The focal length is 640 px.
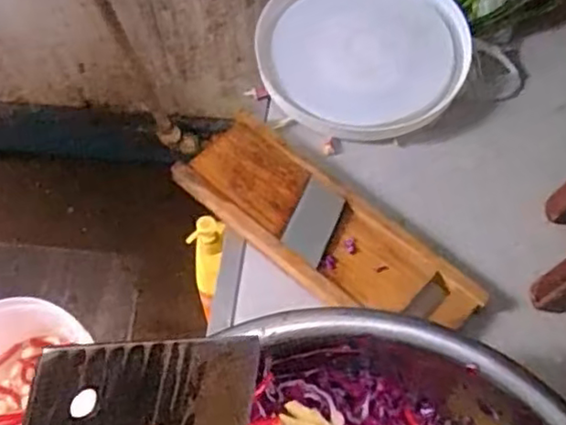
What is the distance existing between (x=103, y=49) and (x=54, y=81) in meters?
0.142

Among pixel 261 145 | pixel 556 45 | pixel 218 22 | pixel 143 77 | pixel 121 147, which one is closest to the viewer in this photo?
pixel 261 145

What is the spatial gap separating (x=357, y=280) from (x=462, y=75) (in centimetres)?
26.8

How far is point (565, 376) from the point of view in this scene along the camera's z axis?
1.795 feet

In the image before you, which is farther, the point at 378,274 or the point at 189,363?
the point at 378,274

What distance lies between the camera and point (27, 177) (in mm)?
1347

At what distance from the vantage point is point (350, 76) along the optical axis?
2.223ft

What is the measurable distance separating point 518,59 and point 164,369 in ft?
2.025

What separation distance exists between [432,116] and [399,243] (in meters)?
0.155

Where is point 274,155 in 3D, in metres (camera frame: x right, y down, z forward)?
(-0.008, -0.057, 0.633)

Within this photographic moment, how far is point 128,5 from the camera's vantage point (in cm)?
95.3

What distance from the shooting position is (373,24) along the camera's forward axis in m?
0.695

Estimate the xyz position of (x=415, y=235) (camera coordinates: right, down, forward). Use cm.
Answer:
(12.7, 2.2, 61.1)

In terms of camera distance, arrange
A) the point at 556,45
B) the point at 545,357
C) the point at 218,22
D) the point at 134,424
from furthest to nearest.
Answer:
the point at 218,22 → the point at 556,45 → the point at 545,357 → the point at 134,424

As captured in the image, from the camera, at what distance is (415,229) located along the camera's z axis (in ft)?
2.033

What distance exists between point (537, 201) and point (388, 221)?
16.7 centimetres

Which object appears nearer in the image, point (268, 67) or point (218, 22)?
point (268, 67)

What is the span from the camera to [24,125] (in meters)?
1.234

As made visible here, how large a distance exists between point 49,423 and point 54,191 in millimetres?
1233

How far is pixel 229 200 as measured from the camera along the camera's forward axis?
60.8cm

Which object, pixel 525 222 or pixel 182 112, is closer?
pixel 525 222

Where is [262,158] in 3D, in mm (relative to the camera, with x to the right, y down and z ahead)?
(-20, -53, 632)

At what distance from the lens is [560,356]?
556 millimetres
